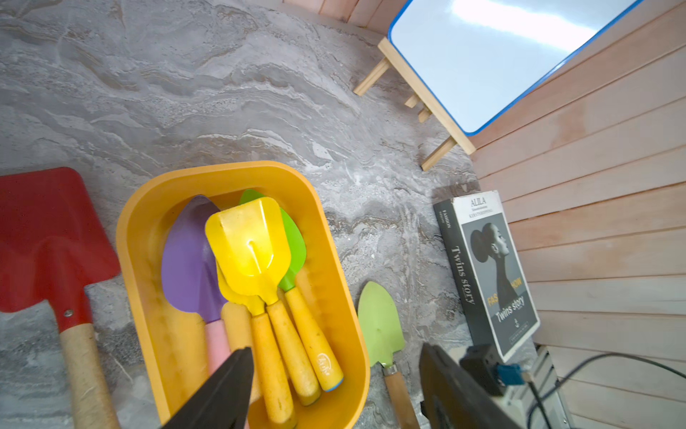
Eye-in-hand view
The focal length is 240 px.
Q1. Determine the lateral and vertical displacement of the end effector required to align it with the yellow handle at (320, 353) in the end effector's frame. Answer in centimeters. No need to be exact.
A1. 2 centimeters to the left, then 14 centimeters down.

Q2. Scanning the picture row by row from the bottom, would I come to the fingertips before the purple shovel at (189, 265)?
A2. Yes.

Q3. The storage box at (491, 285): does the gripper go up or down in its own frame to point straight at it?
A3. Down.

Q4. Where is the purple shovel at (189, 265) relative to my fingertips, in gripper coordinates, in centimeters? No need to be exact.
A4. 13 centimeters to the left, then 5 centimeters down, then 12 centimeters forward.

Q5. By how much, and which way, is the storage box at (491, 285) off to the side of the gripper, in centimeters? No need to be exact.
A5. 28 centimeters to the right.

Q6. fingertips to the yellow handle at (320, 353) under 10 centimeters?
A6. No.

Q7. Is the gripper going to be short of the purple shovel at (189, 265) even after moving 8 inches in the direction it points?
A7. No.

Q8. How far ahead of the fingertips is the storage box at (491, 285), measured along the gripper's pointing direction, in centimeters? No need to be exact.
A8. 27 centimeters.

